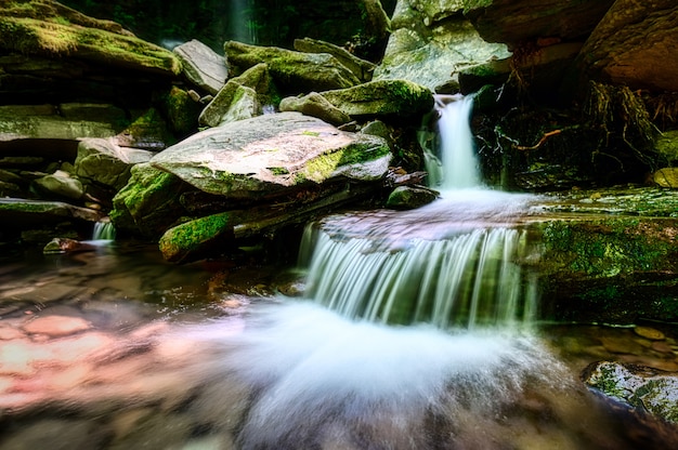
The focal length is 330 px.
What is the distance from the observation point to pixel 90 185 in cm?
809

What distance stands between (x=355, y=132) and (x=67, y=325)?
16.6 ft

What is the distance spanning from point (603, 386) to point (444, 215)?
8.57ft

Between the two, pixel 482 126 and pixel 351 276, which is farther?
pixel 482 126

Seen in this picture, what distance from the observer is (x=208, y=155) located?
4.46m

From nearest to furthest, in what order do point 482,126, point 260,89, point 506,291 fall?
point 506,291, point 482,126, point 260,89

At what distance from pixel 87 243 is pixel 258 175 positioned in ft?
17.5

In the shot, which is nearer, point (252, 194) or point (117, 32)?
point (252, 194)

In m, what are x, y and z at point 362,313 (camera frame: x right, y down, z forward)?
(0.25, 0.95, 3.52)

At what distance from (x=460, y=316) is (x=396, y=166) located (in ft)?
13.3

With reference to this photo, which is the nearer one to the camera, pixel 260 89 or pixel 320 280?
pixel 320 280

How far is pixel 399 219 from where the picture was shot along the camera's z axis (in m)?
4.46

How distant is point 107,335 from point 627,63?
22.6ft

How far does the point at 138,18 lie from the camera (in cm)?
1758

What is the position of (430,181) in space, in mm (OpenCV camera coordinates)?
(1859, -891, 6672)

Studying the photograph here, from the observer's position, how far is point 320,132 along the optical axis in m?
5.44

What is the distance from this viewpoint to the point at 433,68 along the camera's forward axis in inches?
431

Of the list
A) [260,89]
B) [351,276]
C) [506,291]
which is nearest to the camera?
[506,291]

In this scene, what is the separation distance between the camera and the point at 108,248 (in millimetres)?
6605

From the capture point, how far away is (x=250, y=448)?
6.05 feet

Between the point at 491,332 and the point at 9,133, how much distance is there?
12.0 metres

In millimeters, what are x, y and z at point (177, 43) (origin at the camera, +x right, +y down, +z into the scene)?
(-9091, -10186, 18438)

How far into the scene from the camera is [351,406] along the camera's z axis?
2.17 metres
